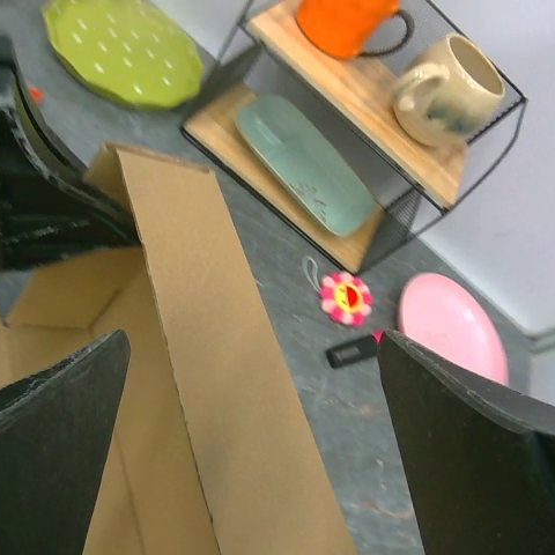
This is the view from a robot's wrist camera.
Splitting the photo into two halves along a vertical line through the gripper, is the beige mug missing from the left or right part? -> left
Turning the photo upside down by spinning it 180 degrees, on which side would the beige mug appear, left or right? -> left
